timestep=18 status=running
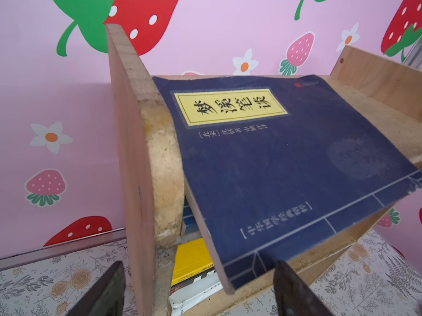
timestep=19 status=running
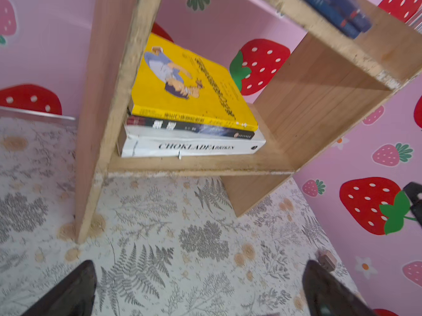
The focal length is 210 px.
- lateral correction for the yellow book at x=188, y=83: Left
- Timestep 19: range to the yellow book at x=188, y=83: 30.6 centimetres
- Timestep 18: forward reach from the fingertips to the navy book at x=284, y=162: 6.2 centimetres
